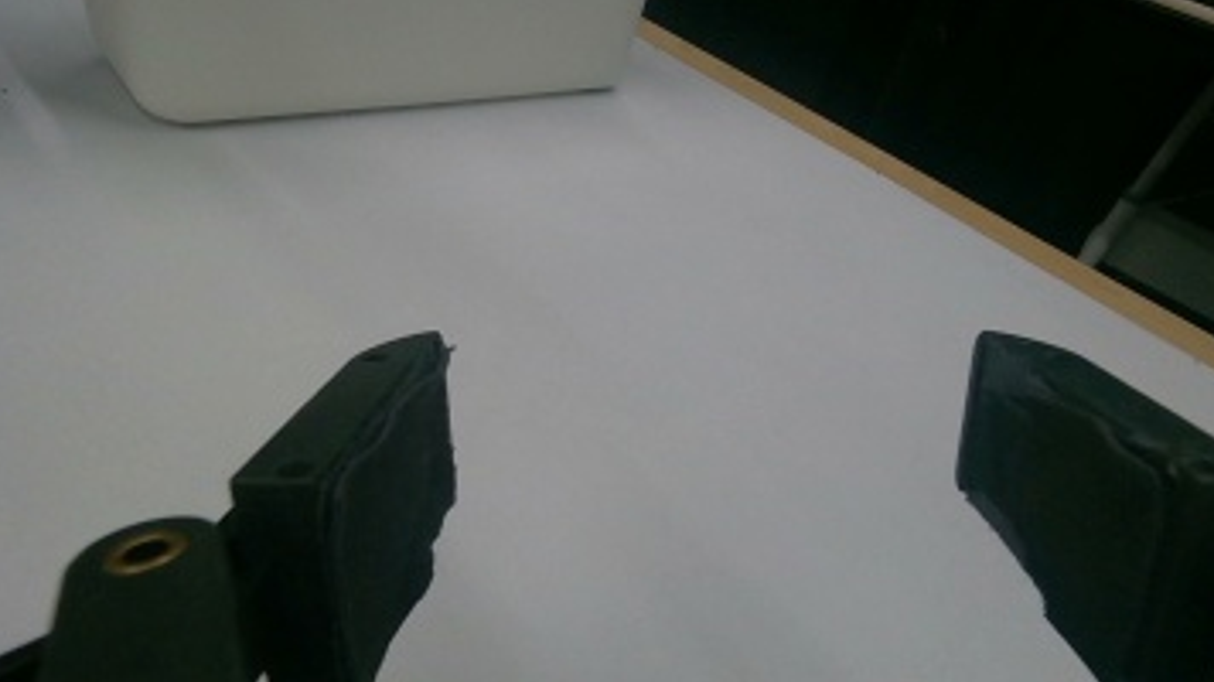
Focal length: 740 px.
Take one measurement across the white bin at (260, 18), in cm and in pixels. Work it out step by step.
True size ≈ 26.3 cm
Opposite edges: (90, 22), (635, 22)
Size in the image = 635 - 90 = 545 px
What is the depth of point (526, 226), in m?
0.320
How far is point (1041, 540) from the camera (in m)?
0.084
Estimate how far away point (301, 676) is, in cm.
6.7
